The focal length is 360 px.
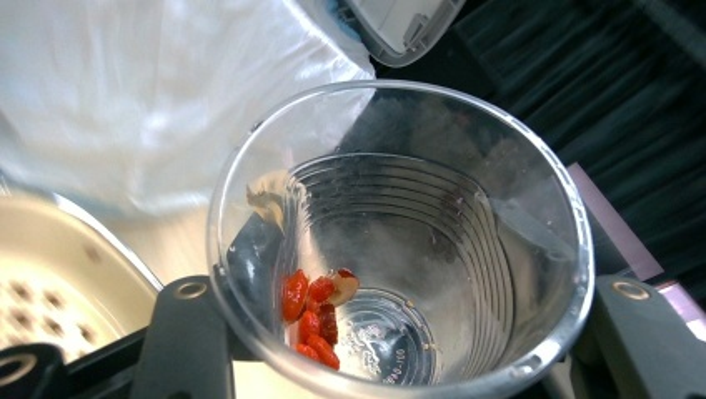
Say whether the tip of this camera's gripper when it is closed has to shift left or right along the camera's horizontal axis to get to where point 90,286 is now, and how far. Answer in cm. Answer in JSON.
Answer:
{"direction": "left", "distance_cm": 12.4}

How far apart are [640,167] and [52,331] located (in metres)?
2.550

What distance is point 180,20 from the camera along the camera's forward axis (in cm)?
18.2

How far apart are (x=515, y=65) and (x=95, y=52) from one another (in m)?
2.391

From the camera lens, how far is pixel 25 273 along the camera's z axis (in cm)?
14.5

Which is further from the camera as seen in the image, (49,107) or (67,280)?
(49,107)

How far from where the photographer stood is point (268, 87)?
0.712 ft

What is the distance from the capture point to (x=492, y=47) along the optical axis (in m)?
2.187

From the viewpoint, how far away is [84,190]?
23.6 cm

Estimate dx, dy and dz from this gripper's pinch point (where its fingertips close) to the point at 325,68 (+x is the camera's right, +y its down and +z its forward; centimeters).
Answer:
(-2.6, -9.2, 11.8)

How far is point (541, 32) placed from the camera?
2.084 metres

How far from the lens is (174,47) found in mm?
189

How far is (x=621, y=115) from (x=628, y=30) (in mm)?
445

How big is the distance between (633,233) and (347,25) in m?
2.419

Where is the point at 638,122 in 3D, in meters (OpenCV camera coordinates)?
(1.577, -0.431, 1.968)

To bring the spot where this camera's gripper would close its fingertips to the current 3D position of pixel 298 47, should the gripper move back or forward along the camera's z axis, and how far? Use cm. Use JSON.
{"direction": "forward", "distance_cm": 9.3}

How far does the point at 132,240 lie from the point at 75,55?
0.175 m

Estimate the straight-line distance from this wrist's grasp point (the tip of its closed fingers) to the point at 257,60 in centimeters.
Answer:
13.9

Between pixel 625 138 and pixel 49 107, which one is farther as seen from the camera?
pixel 625 138

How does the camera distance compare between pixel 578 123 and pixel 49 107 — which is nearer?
pixel 49 107

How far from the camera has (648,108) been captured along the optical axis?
1935 mm

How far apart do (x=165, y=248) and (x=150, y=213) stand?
86mm

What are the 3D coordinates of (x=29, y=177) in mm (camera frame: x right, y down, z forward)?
(-206, -15, 229)

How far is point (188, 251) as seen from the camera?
36.2 cm

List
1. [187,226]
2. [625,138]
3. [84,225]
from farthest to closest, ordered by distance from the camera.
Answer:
[625,138], [187,226], [84,225]

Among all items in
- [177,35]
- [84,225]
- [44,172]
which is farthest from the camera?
[44,172]

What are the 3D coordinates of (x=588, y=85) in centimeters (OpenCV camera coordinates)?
(135.4, -65.7, 204.7)
